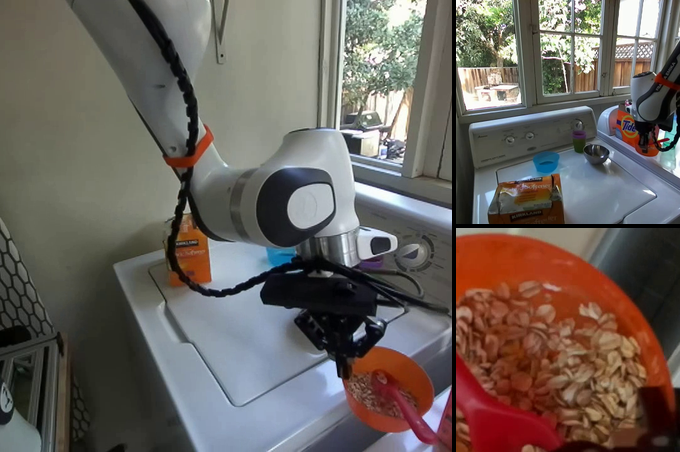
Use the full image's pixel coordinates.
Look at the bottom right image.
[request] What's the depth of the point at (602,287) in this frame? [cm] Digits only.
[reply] 16.5
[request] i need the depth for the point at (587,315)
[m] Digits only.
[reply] 0.183
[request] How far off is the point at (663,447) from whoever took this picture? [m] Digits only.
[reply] 0.122
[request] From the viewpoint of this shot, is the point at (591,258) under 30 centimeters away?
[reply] Yes
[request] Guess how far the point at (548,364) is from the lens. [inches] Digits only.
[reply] 7.4
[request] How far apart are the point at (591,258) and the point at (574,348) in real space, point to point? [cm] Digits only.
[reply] 7.0
